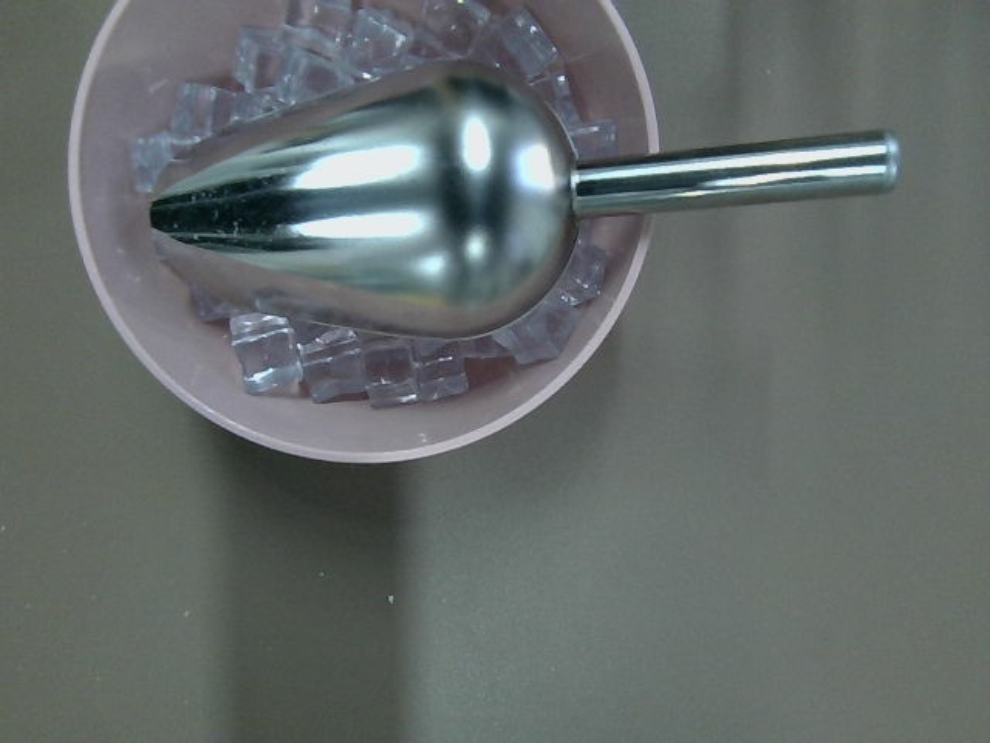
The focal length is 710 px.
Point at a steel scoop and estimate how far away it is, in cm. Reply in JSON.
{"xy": [413, 202], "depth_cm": 23.0}
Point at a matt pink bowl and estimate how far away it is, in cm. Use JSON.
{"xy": [157, 45], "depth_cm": 25.8}
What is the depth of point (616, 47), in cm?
24.9
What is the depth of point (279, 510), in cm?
34.5
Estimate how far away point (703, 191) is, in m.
0.220
